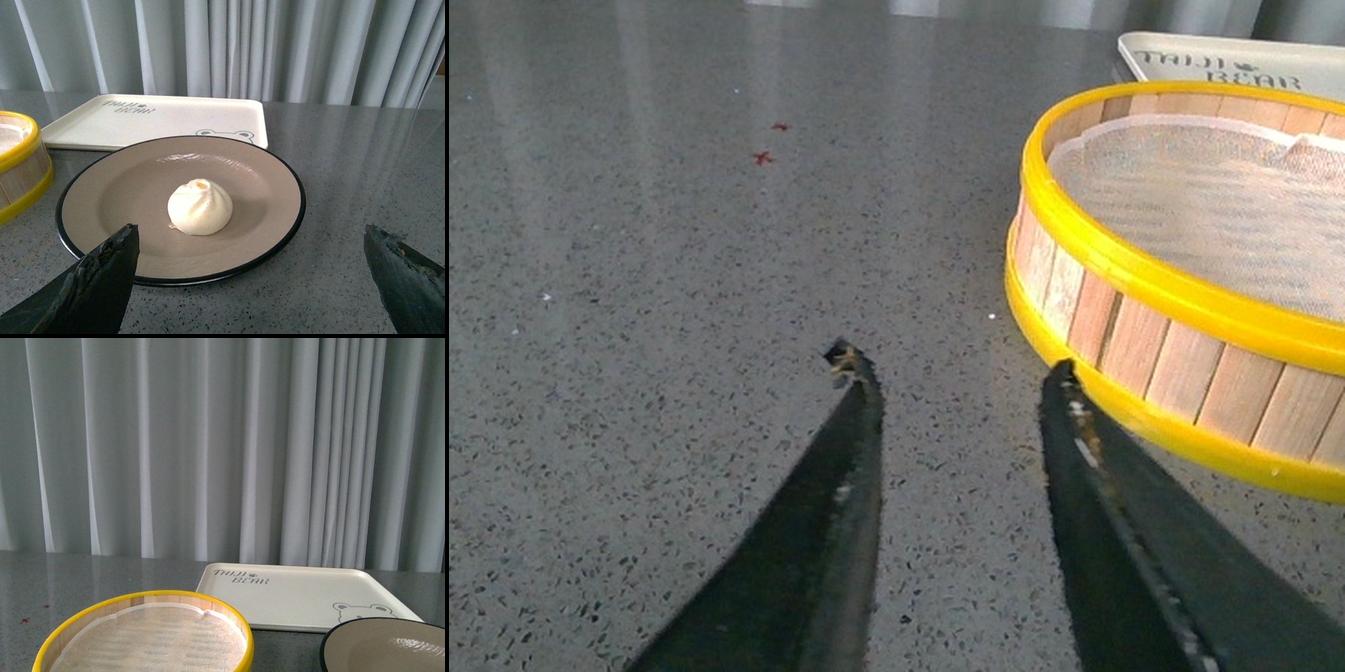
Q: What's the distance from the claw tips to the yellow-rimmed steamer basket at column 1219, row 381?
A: 16.4 cm.
